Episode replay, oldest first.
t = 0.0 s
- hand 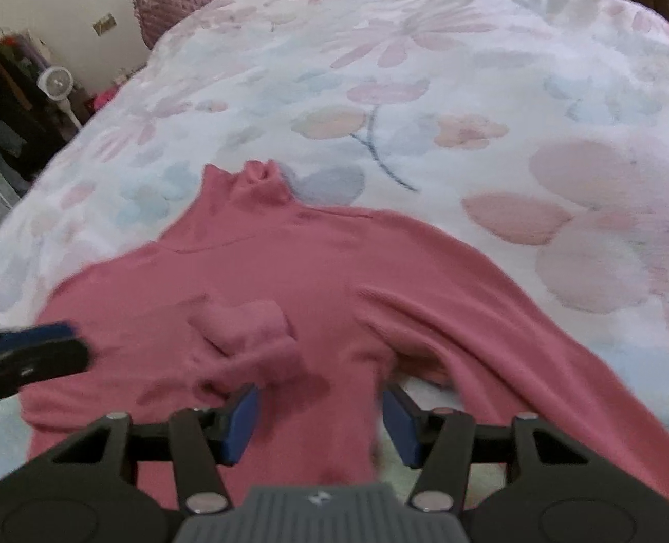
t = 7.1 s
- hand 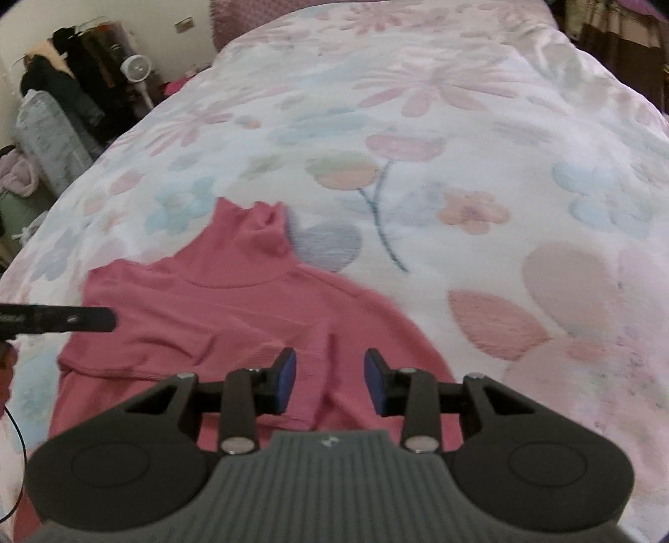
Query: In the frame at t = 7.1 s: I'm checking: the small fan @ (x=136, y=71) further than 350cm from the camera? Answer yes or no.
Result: no
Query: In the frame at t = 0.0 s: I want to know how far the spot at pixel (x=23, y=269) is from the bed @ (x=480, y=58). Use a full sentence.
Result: The distance of the spot at pixel (x=23, y=269) from the bed @ (x=480, y=58) is about 83.5cm.
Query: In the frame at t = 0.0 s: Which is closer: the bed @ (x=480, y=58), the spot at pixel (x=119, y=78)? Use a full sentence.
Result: Between the bed @ (x=480, y=58) and the spot at pixel (x=119, y=78), the one closer to the camera is the bed @ (x=480, y=58).
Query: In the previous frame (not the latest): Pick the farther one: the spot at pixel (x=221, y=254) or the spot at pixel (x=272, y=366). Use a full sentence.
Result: From the camera's viewpoint, the farther of the spot at pixel (x=221, y=254) and the spot at pixel (x=272, y=366) is the spot at pixel (x=221, y=254).
